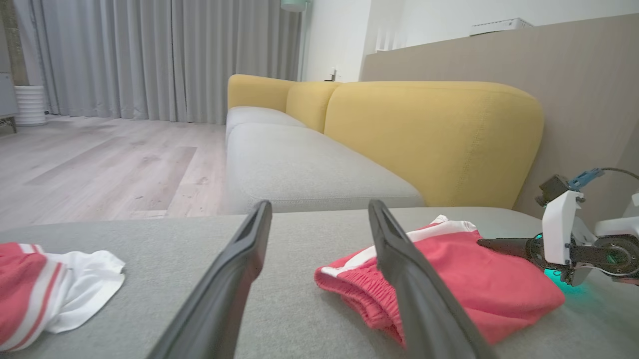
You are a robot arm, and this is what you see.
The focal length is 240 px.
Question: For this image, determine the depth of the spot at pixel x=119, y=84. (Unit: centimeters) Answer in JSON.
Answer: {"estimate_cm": 287.4}

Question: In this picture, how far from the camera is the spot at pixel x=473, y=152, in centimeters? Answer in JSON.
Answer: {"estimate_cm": 67.3}

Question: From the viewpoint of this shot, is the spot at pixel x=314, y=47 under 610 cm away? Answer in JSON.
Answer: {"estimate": true}

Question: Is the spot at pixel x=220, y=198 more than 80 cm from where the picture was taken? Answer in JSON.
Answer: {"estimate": true}

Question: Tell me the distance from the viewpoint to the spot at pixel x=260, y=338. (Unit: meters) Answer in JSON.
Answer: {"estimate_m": 0.198}

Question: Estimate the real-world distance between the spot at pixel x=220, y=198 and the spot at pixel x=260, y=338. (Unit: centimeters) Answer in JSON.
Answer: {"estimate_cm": 122.3}

